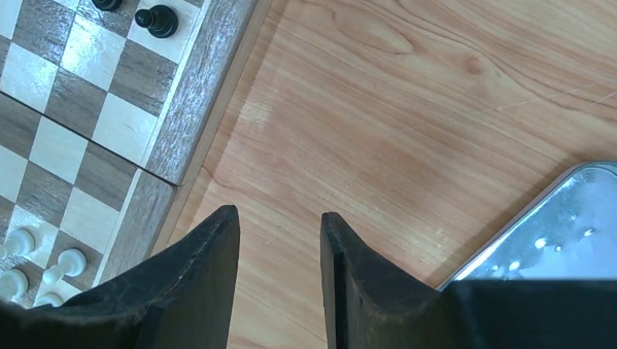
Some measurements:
(1) Distance from the spot at pixel column 231, row 255 to the spot at pixel column 227, row 104?
(A) 129 millimeters
(B) 77 millimeters
Solution: A
(2) How far is the spot at pixel column 493, row 14 from where the picture was taken?
(A) 526 millimeters
(B) 214 millimeters
(C) 336 millimeters
(D) 136 millimeters
Solution: B
(3) Is the spot at pixel column 231, row 255 farther from the camera than the spot at pixel column 82, row 131?
(A) Yes
(B) No
Solution: B
